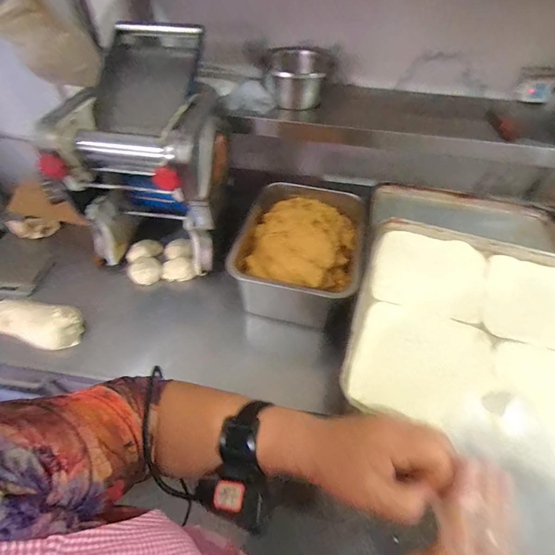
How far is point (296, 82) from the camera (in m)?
0.79
